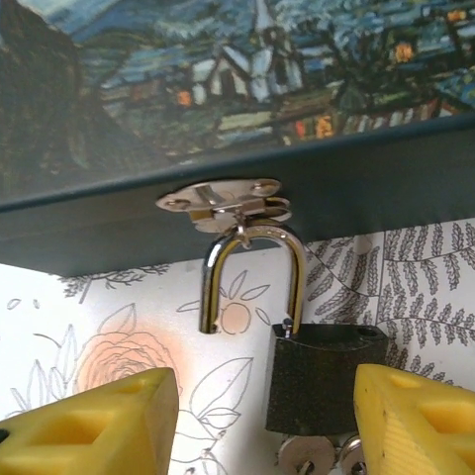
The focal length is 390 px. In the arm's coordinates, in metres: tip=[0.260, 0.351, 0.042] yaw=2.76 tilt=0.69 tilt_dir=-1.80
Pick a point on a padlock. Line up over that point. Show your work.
Padlock: at (314, 356)
Going straight down, the gripper lands at: (271, 378)
Error right in the image ≈ 0.012 m
Error up in the image ≈ 0.006 m
Image right, in the arm's axes = (cos(yaw), sin(yaw)) = (cos(2.76), sin(2.76)) = (-0.928, 0.372)
Image up, in the arm's axes = (-sin(yaw), cos(yaw)) = (-0.372, -0.928)
Move = error right × image right + error up × image up = 0.012 × (-0.928, 0.372) + 0.006 × (-0.372, -0.928) = (-0.013, -0.001) m
New position = tip + move = (0.260, 0.351) + (-0.013, -0.001) = (0.247, 0.350) m
Length of the move = √((-0.013)² + (-0.001)²) = 0.013 m
Lined up before the move (within 0.02 m)? 0.013 < 0.02, so yes
